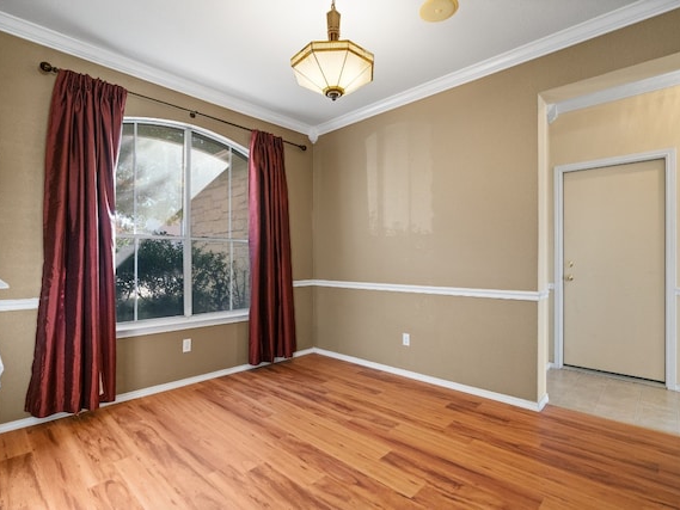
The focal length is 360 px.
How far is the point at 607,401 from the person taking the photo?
2.96 meters

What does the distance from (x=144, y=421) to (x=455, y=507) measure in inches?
84.9

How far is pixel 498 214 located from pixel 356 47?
5.89ft

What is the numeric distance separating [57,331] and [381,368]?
9.12ft

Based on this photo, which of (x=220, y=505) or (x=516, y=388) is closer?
(x=220, y=505)

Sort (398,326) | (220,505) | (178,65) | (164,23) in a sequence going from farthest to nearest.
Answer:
(398,326) > (178,65) > (164,23) > (220,505)

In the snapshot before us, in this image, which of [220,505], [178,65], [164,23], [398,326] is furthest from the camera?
[398,326]

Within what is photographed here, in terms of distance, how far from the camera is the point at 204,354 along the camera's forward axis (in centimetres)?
345

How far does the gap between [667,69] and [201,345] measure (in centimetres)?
422

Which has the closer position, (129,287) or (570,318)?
(129,287)

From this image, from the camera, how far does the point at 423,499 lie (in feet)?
5.79

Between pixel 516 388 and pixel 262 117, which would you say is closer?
pixel 516 388

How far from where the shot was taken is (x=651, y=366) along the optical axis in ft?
11.0

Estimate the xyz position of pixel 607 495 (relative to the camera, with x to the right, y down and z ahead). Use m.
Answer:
(1.34, 1.20, 1.80)

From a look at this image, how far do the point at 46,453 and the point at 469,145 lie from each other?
3.75 m

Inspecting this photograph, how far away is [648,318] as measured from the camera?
3.38 metres

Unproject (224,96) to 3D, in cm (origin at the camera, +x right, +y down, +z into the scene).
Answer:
(-115, -158, 354)

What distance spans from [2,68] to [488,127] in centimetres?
357

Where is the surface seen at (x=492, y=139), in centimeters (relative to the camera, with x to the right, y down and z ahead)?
(128, -97, 301)

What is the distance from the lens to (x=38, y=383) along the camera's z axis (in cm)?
244

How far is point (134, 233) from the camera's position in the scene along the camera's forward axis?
3.09 m

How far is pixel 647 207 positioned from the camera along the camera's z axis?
11.1ft

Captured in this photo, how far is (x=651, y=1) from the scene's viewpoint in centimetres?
225
